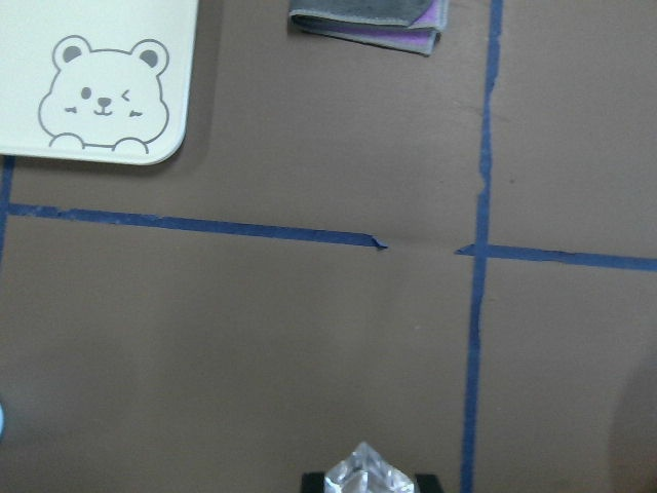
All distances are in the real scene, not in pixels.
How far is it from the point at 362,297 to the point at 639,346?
0.214m

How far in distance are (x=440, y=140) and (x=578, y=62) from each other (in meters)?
0.129

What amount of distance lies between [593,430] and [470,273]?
0.489 feet

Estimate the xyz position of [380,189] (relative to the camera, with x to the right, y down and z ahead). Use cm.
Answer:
(4.1, -4.5, 38.3)

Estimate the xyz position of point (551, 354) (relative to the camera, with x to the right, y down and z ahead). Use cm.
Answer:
(17.1, 8.5, 36.5)

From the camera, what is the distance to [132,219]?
15.38 inches

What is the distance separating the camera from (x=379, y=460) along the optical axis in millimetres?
178

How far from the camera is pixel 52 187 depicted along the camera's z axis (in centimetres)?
39.7

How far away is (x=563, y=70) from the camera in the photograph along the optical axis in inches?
15.12

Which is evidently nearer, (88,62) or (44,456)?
(44,456)

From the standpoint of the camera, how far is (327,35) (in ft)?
1.297

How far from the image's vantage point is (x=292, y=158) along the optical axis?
1.276 feet

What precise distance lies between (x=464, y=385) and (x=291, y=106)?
26.3cm

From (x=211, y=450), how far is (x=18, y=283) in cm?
21.0

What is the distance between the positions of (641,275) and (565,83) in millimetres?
163

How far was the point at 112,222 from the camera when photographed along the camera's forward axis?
39.1cm

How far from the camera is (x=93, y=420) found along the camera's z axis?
378 mm

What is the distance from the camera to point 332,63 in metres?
0.395

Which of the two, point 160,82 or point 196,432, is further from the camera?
point 160,82

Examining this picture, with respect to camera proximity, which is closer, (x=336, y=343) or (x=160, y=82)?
(x=336, y=343)

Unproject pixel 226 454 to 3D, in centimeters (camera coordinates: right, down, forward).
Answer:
(-8.1, 16.4, 37.0)
